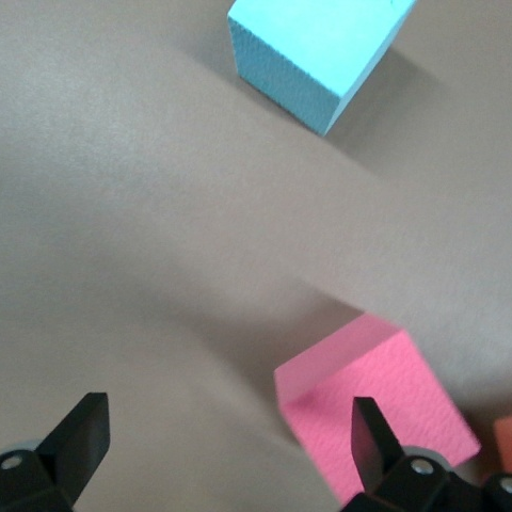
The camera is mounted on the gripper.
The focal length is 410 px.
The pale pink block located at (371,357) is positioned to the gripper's right.
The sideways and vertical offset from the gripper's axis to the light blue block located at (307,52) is 31 millimeters right and 146 millimeters up.
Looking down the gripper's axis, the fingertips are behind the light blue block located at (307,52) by 15 millimeters.
